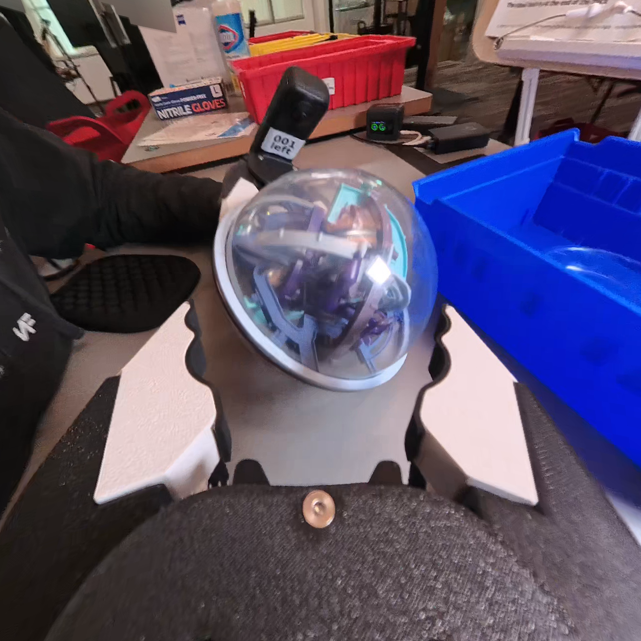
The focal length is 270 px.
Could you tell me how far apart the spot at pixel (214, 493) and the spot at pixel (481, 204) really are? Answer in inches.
14.1 in
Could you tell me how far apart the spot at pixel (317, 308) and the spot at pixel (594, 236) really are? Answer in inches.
14.0 in
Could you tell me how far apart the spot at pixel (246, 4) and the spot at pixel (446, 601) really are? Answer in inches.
308.1 in
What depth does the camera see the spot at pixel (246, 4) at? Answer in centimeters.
499.1 cm
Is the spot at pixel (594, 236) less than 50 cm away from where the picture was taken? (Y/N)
Y
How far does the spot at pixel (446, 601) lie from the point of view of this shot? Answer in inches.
1.6 in
